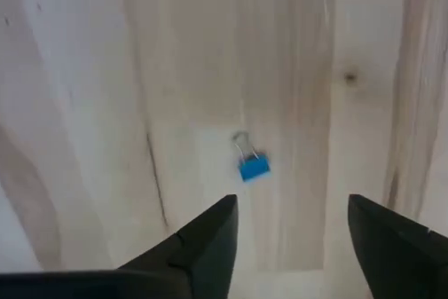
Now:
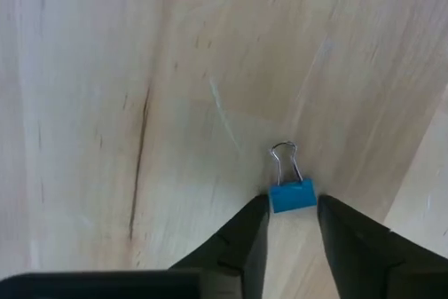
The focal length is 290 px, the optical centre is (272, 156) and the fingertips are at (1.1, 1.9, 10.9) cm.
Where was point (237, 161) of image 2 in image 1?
[215, 153]
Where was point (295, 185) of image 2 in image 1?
[255, 158]
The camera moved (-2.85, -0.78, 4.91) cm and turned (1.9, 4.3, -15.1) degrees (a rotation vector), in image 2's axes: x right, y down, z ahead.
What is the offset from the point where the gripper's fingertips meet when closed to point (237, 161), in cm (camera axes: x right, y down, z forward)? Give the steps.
In image 1: (215, 153)
Lens distortion: small
Without the rotation = (215, 153) rotated by (-1.9, -4.3, 15.1) degrees = (194, 145)
Parallax in x = 194 - 237 = -43 px
Pixels from centre = 194 - 272 = -78 px
Depth = (focal length * move right - pixels from centre * move ahead) / parallax = (290 * (-2.85) - (-78) * 4.91) / (-43) = (-826.5 - (-382.98)) / (-43) = -443.52 / (-43) = 10.3 cm
Right of the camera = (x - centre x) * depth / focal length = (237 - 272) * 10.3 / 290 = -1.2 cm
Down from the camera = (y - centre y) * depth / focal length = (161 - 156) * 10.3 / 290 = 0.2 cm
Offset = (right, down, depth) - fingertips = (-1.2, 0.2, 10.3) - (1.1, 1.9, 10.9) = (-2.3, -1.7, -0.6) cm
Between the fingers? maybe
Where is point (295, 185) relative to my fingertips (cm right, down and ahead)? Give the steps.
In image 1: (255, 158)
Lens distortion: small
Without the rotation = (255, 158) rotated by (-1.9, -4.3, 15.1) degrees = (232, 160)
Parallax in x = 232 - 295 = -63 px
Pixels from centre = 232 - 272 = -40 px
Depth = (focal length * move right - pixels from centre * move ahead) / parallax = (290 * (-2.85) - (-40) * 4.91) / (-63) = (-826.5 - (-196.4)) / (-63) = -630.1 / (-63) = 10.0 cm
Right of the camera = (x - centre x) * depth / focal length = (295 - 272) * 10.0 / 290 = 0.8 cm
Down from the camera = (y - centre y) * depth / focal length = (185 - 156) * 10.0 / 290 = 1.0 cm
Offset = (right, down, depth) - fingertips = (0.8, 1.0, 10.0) - (1.1, 1.9, 10.9) = (-0.3, -0.9, -0.9) cm
Between the fingers? maybe
